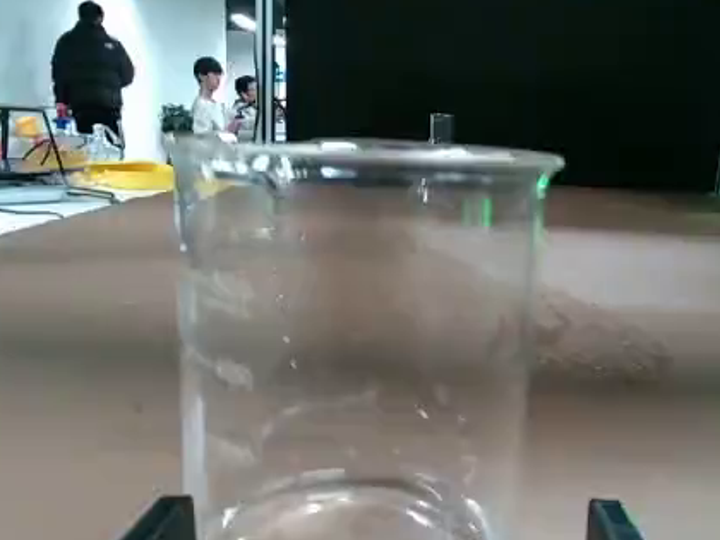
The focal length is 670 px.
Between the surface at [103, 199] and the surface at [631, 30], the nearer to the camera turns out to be the surface at [103, 199].
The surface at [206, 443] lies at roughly seventeen centimetres from the camera.
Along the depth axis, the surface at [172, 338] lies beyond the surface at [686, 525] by eighteen centimetres.
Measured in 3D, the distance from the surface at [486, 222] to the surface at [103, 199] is ninety-three centimetres.
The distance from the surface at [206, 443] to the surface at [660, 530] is fifteen centimetres.
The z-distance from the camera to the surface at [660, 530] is twenty-one centimetres.
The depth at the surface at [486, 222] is eighteen centimetres.
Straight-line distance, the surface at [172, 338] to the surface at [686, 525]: twenty-eight centimetres.
